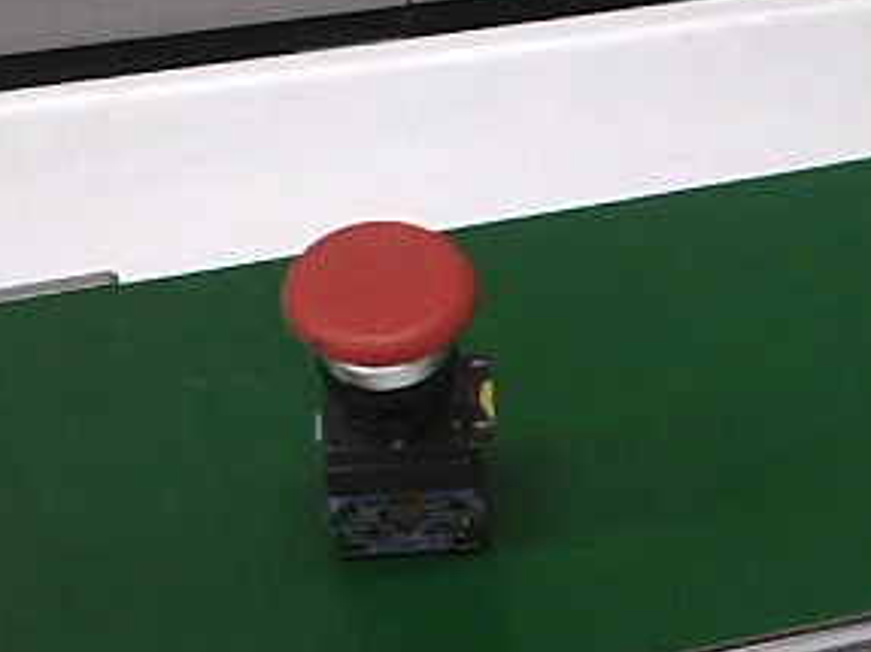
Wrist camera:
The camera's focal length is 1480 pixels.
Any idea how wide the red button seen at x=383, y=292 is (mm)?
Best guess: 37 millimetres.
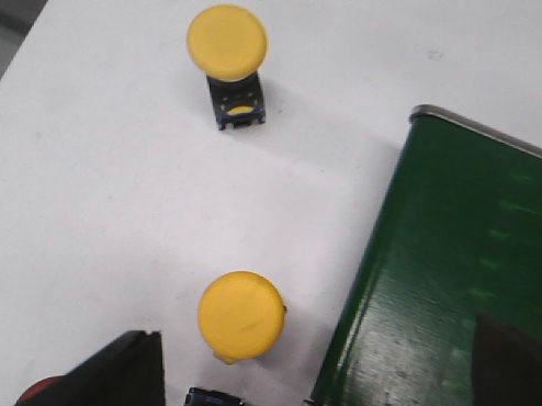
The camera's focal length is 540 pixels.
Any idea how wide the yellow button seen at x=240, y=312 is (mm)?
Best guess: 38 millimetres.
